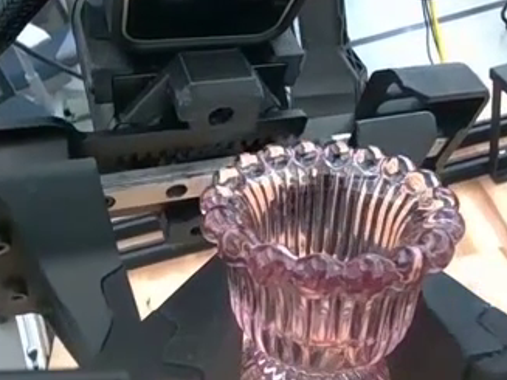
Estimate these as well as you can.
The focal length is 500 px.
Question: With the gripper opened to 5.6 cm, will the scalloped cup seen at [332, 222] fit between the fingers?
Answer: yep

Question: How far away from the viewer does the scalloped cup seen at [332, 222] sit?
Answer: 8.8 cm

